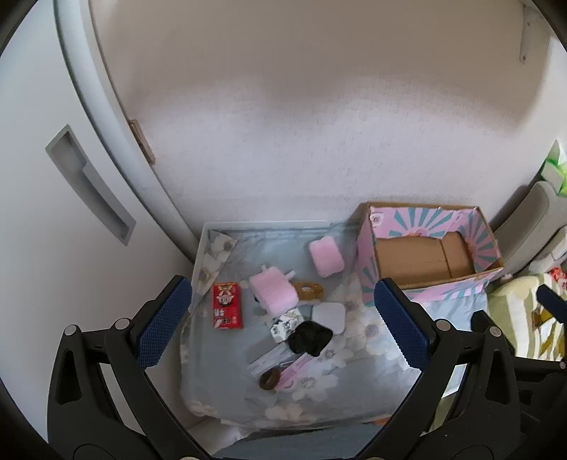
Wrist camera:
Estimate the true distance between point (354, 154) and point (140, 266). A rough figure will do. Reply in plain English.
A string stretched from point (354, 154) to point (140, 266) would measure 0.41 m.
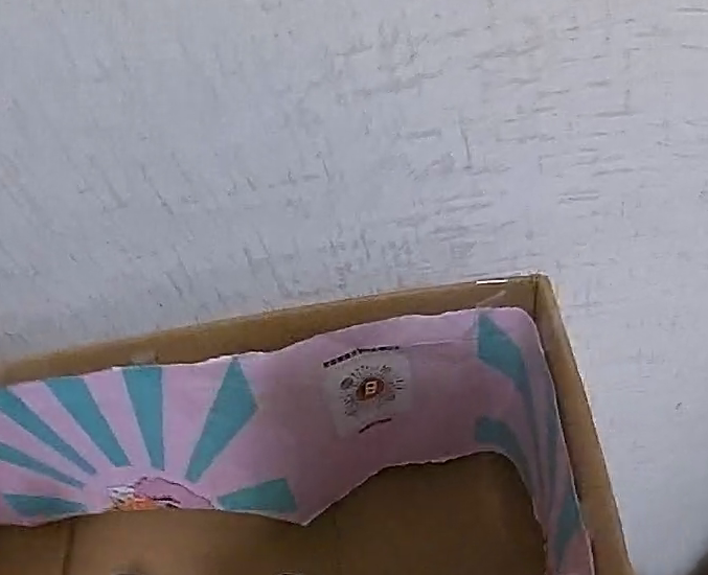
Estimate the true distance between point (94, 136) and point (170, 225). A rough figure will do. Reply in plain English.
A string stretched from point (94, 136) to point (170, 225) would measure 0.05 m.
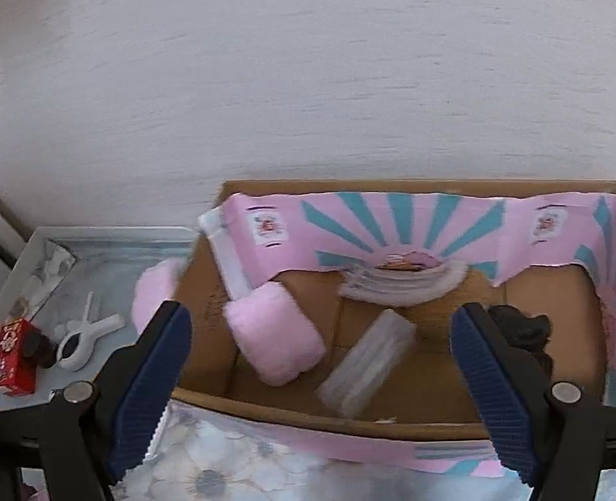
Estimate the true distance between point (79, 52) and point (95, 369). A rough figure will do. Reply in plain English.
A string stretched from point (79, 52) to point (95, 369) would measure 0.30 m.
